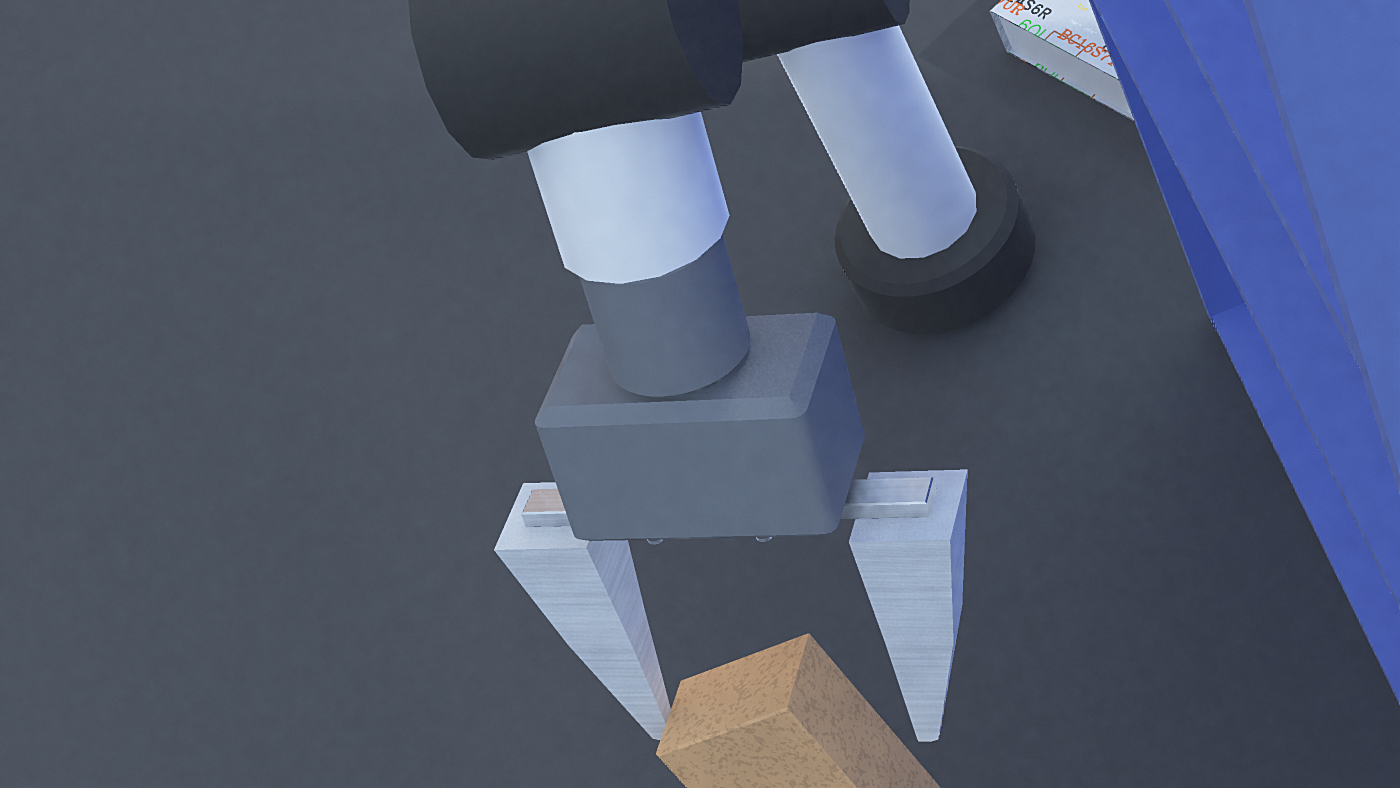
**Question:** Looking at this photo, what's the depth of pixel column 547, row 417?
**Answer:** 0.77 m.

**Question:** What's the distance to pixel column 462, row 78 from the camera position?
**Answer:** 0.69 m.

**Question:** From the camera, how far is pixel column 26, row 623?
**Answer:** 1.27 m.

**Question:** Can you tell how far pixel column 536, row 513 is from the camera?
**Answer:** 0.82 m.

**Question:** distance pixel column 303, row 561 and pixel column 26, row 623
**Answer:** 0.15 m.

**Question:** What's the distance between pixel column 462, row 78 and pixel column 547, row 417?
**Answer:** 0.12 m.

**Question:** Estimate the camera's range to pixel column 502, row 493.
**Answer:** 1.21 m.

